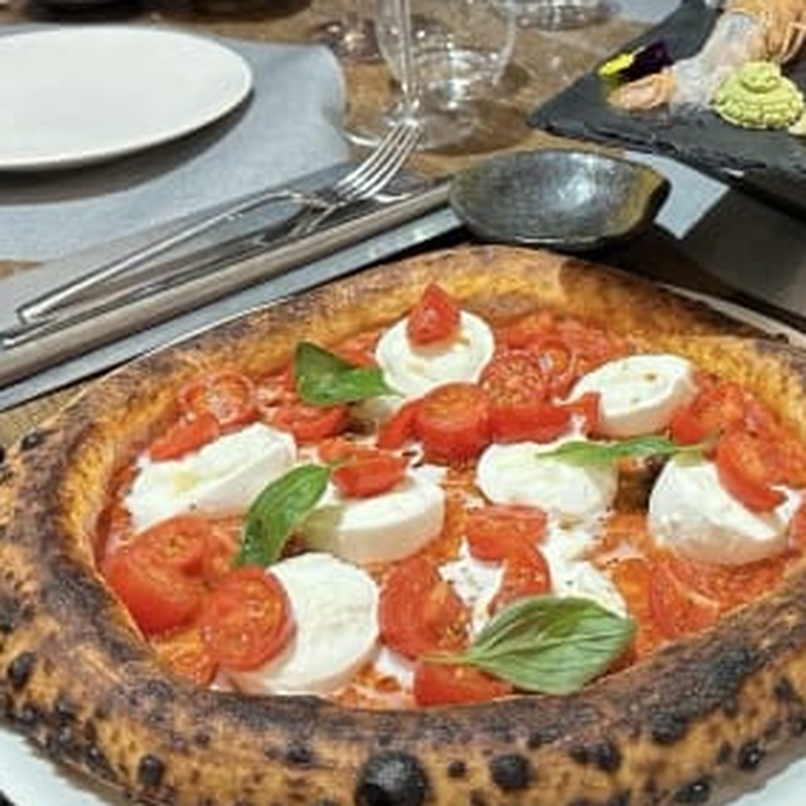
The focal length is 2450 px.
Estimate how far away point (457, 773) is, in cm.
75.1
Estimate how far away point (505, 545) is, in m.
0.85
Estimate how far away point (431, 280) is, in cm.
97.9
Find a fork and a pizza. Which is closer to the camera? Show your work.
Fork: pixel (300, 197), depth ≈ 107.2 cm
Pizza: pixel (442, 556), depth ≈ 85.8 cm
Compare the depths: 85.8 < 107.2
Closer: pizza
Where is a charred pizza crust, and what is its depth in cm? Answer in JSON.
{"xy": [434, 753], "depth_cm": 75.3}
